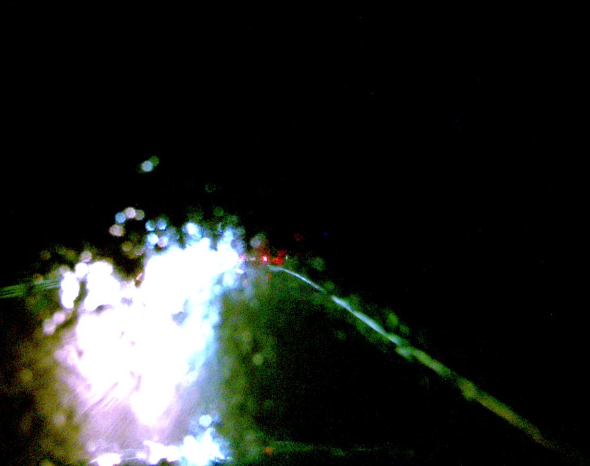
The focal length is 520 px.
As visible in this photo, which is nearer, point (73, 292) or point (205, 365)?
point (205, 365)

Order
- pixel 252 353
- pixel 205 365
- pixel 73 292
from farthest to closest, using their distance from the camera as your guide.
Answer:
1. pixel 73 292
2. pixel 252 353
3. pixel 205 365

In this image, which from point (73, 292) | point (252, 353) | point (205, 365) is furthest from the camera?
point (73, 292)

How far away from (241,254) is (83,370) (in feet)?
60.9

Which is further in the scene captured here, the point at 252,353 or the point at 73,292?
the point at 73,292

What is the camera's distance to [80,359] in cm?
719

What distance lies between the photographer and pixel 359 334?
30.9 ft

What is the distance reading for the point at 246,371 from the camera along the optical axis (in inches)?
259

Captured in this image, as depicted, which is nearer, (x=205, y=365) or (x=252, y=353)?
(x=205, y=365)

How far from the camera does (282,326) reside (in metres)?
10.1

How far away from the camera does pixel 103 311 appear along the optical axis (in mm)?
13533

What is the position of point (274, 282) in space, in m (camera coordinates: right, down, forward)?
(-0.97, 2.37, 25.12)

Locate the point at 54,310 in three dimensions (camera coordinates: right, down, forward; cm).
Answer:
(-643, 205, 1344)

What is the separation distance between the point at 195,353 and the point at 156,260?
7.09m

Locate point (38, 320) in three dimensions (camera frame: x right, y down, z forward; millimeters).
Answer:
(-5894, 1990, 11520)

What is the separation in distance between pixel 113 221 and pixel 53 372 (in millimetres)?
36605

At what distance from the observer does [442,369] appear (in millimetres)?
6476

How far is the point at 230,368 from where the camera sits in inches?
265

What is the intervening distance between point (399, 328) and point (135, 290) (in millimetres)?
8034

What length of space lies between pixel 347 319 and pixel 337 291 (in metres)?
4.61

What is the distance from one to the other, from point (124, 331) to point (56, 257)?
8.69 feet

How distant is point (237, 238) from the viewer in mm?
25041

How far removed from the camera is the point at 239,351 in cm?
780
